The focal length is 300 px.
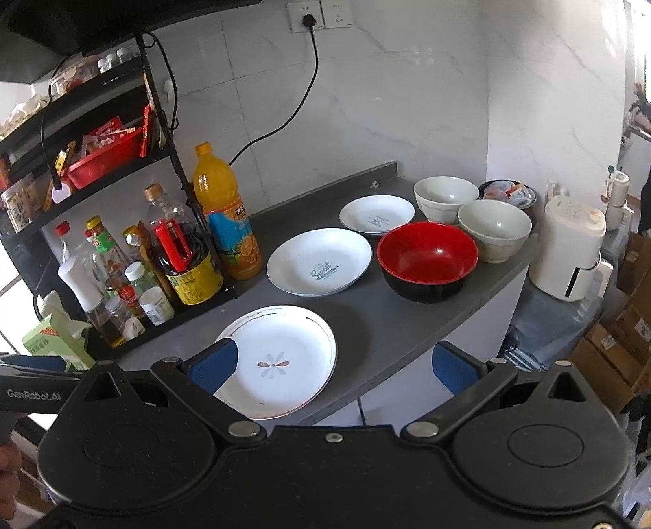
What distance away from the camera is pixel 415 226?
54.4cm

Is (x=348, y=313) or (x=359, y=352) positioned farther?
(x=348, y=313)

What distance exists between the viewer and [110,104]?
424 mm

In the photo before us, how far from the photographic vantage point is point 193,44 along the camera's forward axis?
1.532 ft

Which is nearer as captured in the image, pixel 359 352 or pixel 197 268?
pixel 359 352

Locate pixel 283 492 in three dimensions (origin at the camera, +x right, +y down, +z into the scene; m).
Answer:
(-0.008, 0.037, 0.039)

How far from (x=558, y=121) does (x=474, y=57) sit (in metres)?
0.400

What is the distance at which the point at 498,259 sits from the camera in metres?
0.526

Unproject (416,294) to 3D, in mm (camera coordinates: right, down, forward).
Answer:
(126, 43, 453)

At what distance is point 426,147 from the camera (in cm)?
95.6

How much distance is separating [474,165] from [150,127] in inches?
46.93

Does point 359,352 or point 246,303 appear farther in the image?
point 246,303

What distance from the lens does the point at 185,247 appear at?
1.669ft

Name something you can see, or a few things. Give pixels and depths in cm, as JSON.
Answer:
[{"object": "small plate", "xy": [376, 215], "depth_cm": 73.9}, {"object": "red bowl", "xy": [427, 254], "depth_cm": 54.4}, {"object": "lettered plate", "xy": [319, 261], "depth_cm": 62.7}]

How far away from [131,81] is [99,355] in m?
0.584

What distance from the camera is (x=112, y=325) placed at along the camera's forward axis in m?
0.476

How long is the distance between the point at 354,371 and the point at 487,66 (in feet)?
4.048

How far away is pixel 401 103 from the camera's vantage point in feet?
2.680
